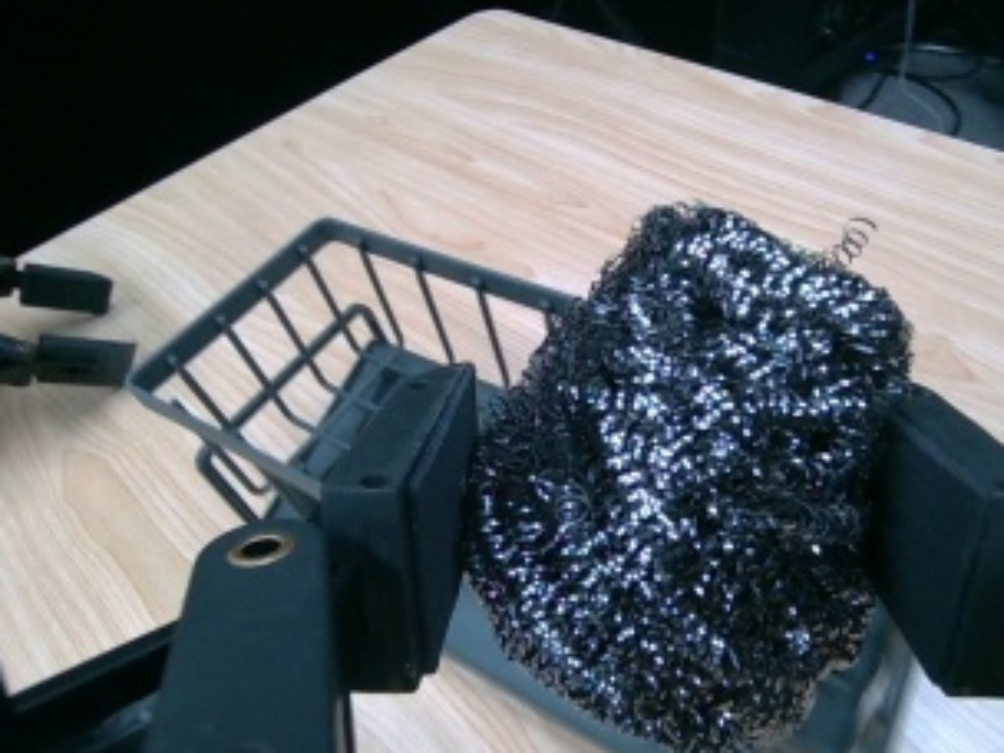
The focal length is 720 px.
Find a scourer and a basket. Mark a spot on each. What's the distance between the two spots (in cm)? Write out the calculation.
Scourer: at (681, 437), depth ≈ 8.0 cm
Basket: at (361, 308), depth ≈ 29.5 cm
Gap in the image plane ≈ 11.4 cm
Depth gap = 29.5 − 8.0 = 21.5 cm
Distance = √(gap in the image plane² + depth gap²) = √(11.4² + 21.5²) = 24.3 cm
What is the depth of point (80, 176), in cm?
81.5
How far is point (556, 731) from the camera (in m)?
0.24
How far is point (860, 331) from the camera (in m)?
0.08
